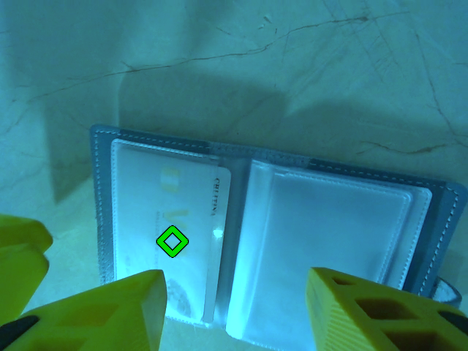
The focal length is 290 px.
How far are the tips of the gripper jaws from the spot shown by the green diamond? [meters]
0.054

